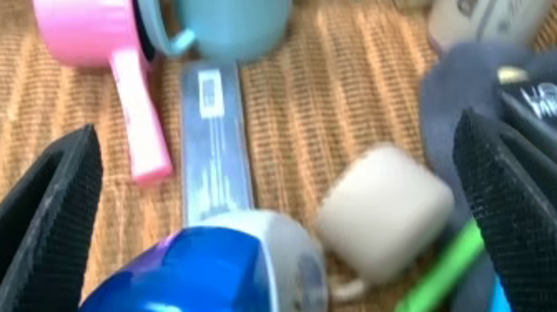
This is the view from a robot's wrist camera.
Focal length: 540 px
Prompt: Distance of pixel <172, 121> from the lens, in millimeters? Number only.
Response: 315

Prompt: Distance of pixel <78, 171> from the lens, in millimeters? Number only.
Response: 106

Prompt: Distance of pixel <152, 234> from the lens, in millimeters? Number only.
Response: 272

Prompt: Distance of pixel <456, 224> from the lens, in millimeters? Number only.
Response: 266

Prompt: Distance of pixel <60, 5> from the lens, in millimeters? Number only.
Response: 270

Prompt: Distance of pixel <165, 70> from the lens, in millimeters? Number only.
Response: 336

